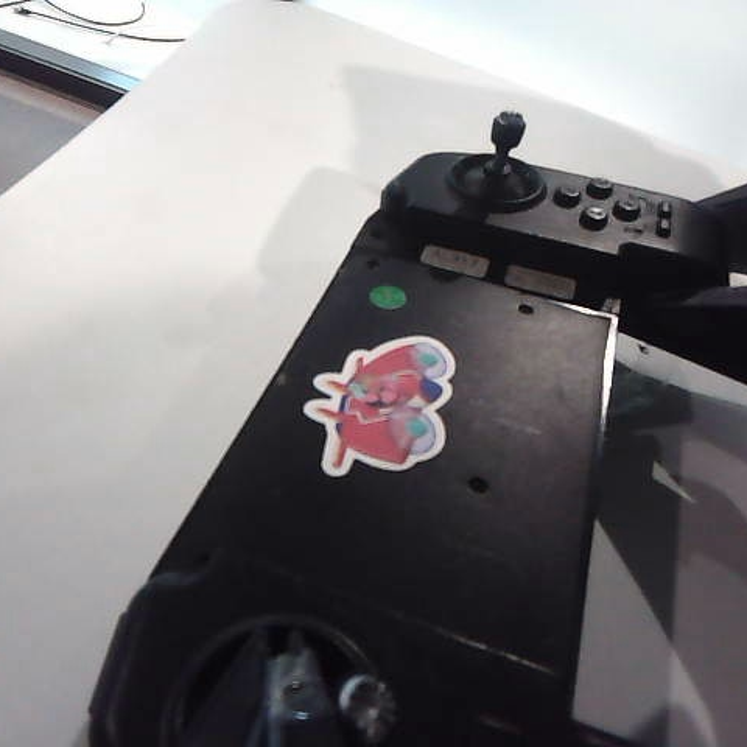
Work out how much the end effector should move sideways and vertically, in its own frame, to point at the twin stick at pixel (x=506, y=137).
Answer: Right by 5.7 cm, up by 3.8 cm
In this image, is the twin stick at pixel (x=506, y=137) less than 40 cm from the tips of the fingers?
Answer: Yes
